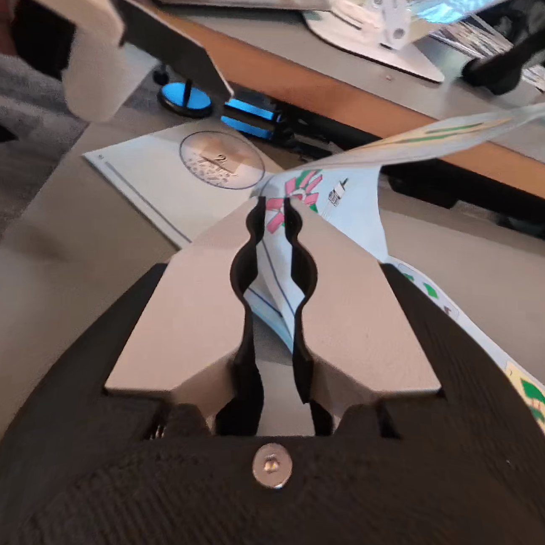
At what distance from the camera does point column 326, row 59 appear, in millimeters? About 259 mm.
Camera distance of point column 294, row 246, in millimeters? About 105 mm.
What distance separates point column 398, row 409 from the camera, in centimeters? About 6.5 cm.
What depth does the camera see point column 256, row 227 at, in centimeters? About 12.0 cm.
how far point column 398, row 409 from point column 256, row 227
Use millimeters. About 74 mm.
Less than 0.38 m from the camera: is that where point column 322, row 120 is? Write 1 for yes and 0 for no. 1
